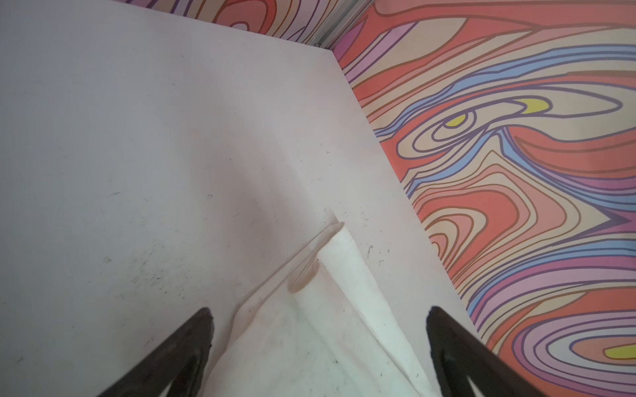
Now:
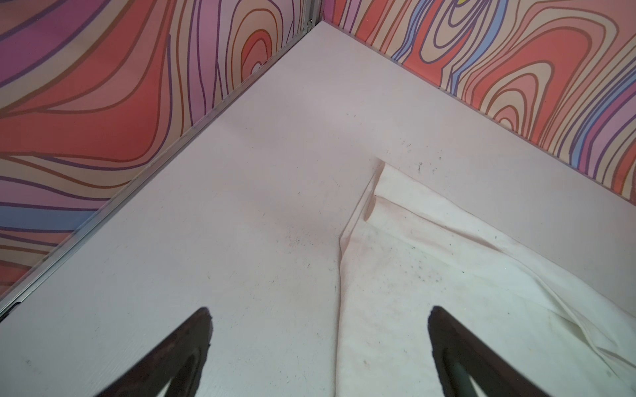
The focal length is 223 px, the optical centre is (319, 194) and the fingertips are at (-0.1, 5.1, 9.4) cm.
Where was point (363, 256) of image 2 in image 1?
[264, 355]
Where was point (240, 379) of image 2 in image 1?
out of view
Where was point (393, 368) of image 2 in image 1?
out of view
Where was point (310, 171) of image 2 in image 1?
[246, 176]
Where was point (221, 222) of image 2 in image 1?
out of view
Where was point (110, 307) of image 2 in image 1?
out of view
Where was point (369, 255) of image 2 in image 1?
[273, 356]
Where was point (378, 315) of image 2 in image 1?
out of view
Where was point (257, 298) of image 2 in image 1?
out of view
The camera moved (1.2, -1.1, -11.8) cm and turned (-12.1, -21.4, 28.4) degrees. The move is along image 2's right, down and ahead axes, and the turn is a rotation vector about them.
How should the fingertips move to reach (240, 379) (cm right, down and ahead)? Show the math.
Same point in image 1: out of view, so can't triangulate
Depth ≈ 22.0 cm
Right of the camera ≈ -7.8 cm
Down from the camera ≈ 17.2 cm
From the fingertips = (right, down, depth) - fingertips = (-7.8, 17.2, 22.0) - (-0.1, 5.1, 9.4) = (-7.7, 12.1, 12.6) cm
Between the fingers? no
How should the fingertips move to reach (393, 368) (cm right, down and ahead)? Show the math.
Same point in image 1: out of view, so can't triangulate
Depth ≈ 24.7 cm
Right of the camera ≈ 8.2 cm
Down from the camera ≈ 18.0 cm
From the fingertips = (right, down, depth) - fingertips = (8.2, 18.0, 24.7) - (-0.1, 5.1, 9.4) = (8.3, 12.9, 15.3) cm
Between the fingers? no
